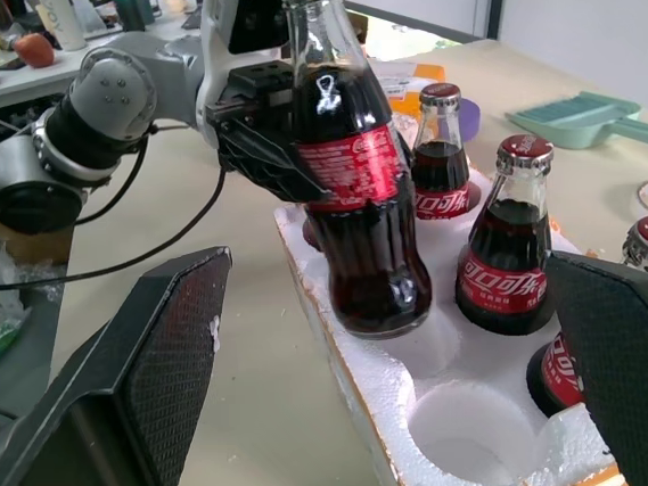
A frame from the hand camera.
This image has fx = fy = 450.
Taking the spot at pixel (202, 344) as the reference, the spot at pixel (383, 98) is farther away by 12.1 cm.
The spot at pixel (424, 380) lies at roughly 26.1 cm from the camera.
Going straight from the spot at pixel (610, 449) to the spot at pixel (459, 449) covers 18.1 cm.
